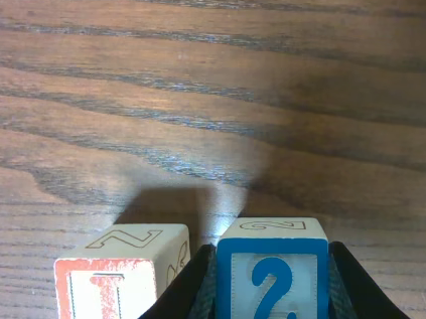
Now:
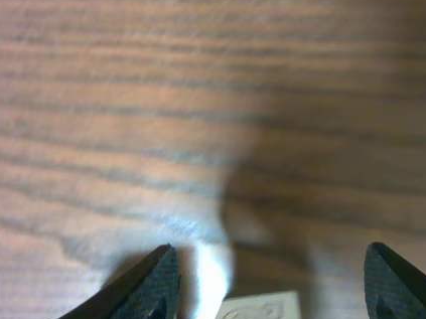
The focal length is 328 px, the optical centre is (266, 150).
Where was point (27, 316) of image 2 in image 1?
[6, 250]
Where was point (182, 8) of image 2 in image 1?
out of view
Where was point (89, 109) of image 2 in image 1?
[56, 29]
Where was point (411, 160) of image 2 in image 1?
[413, 87]
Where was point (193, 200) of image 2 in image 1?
[173, 131]
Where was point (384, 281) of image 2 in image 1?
on the gripper
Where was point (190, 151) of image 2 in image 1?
[169, 76]
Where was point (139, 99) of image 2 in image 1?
[111, 17]
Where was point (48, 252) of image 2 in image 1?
[23, 185]
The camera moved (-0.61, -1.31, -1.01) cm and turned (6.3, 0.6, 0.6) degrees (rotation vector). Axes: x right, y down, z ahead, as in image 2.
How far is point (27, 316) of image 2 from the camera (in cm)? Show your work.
Match in image 1: (6, 250)
Lens distortion: too large to triangulate
Estimated depth ~ 12.9 cm
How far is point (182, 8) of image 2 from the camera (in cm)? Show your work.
Match in image 1: out of view, so can't triangulate
Estimated depth ~ 12.7 cm
